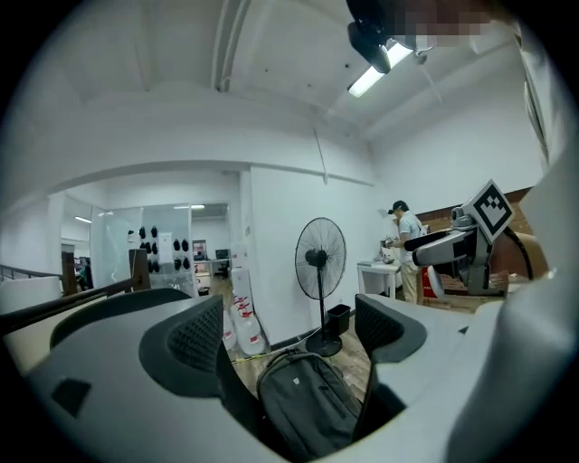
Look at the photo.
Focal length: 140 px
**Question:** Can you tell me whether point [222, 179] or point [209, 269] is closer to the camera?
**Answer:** point [222, 179]

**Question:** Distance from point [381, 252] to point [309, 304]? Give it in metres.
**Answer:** 1.5 m

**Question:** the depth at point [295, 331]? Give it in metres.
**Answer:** 1.4 m

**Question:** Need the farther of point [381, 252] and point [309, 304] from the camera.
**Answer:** point [381, 252]

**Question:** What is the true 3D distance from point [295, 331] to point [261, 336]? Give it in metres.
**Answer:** 0.4 m

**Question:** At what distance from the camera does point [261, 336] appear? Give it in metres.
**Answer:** 1.3 m

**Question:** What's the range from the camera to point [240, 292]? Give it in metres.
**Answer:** 2.1 m

